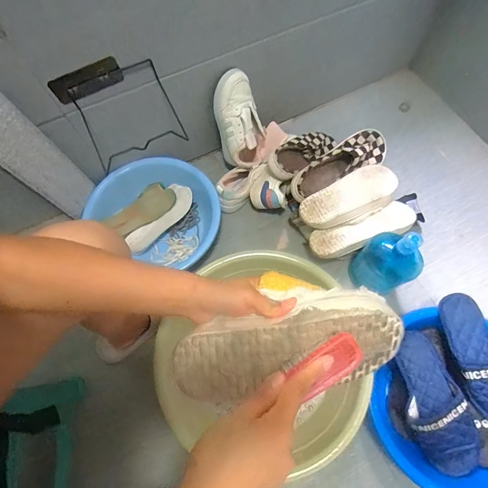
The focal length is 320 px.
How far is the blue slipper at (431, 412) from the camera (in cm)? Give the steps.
Opposite edges: (407, 331), (458, 476)
Actual size across the line of sight ≈ 30.4 cm
Size in the image = √((458 − 407)² + (476 − 331)²) = 154 px
Distance from the camera = focal length × actual size ÷ size in the image = 320 × 30.4 ÷ 154 = 63.2 cm
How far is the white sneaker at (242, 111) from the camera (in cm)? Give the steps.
Opposite edges: (228, 70), (249, 166)
Actual size across the line of sight ≈ 24.5 cm
Size in the image = √((249 − 228)² + (166 − 70)²) = 98 px
Distance from the camera = focal length × actual size ÷ size in the image = 320 × 24.5 ÷ 98 = 80.0 cm
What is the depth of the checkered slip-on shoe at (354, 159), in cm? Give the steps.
Opposite edges: (290, 186), (384, 139)
Actual size across the line of sight ≈ 26.4 cm
Size in the image = √((384 − 290)² + (186 − 139)²) = 105 px
Distance from the camera = focal length × actual size ÷ size in the image = 320 × 26.4 ÷ 105 = 80.5 cm
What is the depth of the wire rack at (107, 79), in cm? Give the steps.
Opposite edges: (99, 60), (143, 151)
Actual size across the line of sight ≈ 22.8 cm
Size in the image = √((143 − 99)² + (151 − 60)²) = 101 px
Distance from the camera = focal length × actual size ÷ size in the image = 320 × 22.8 ÷ 101 = 72.2 cm
